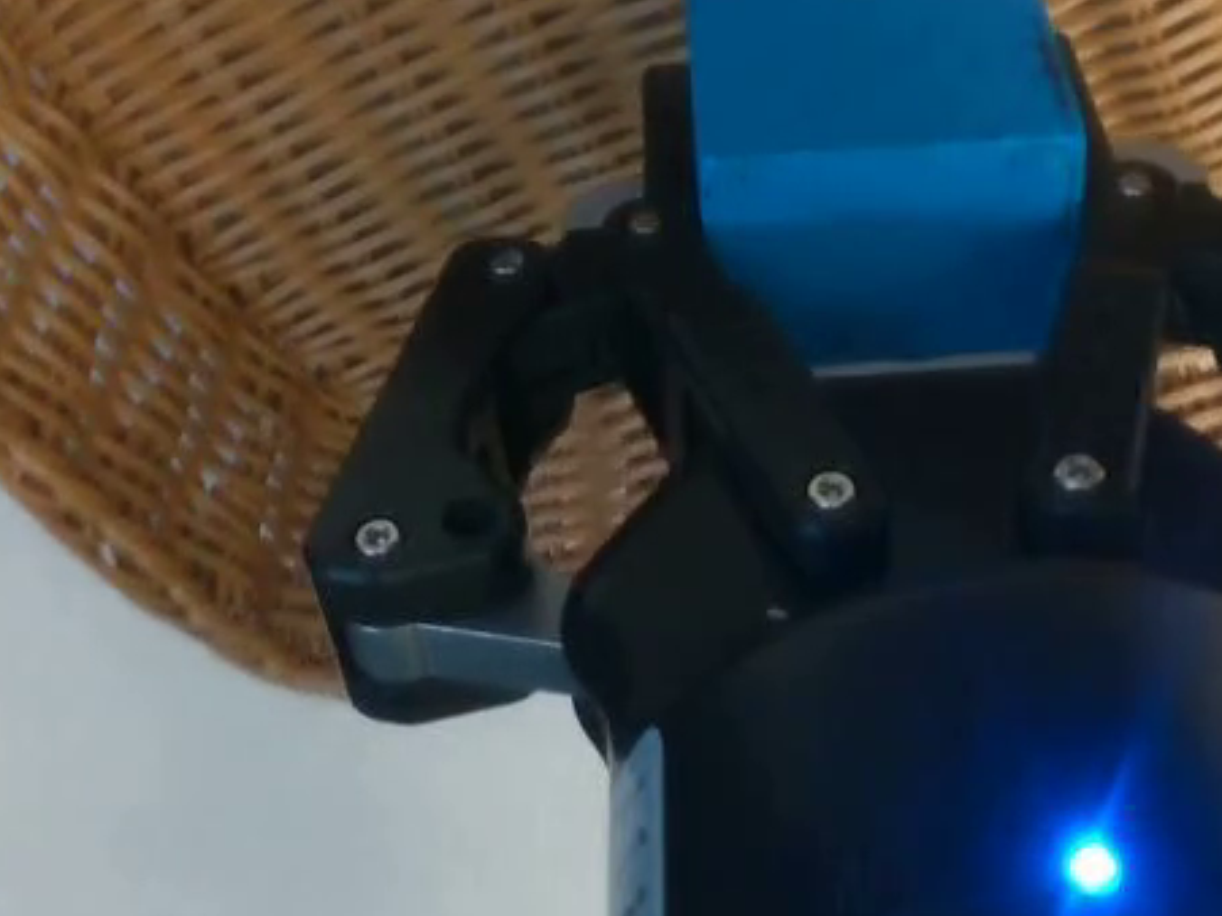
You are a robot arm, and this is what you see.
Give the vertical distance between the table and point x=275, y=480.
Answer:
0.03 m.
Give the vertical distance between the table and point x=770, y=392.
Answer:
0.16 m.
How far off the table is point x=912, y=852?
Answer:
0.21 m.
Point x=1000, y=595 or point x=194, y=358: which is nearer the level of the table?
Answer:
Point x=194, y=358.
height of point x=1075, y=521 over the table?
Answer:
0.18 m.
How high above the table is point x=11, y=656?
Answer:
0.00 m.
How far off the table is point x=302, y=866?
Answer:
0.00 m.
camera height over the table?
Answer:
0.27 m.
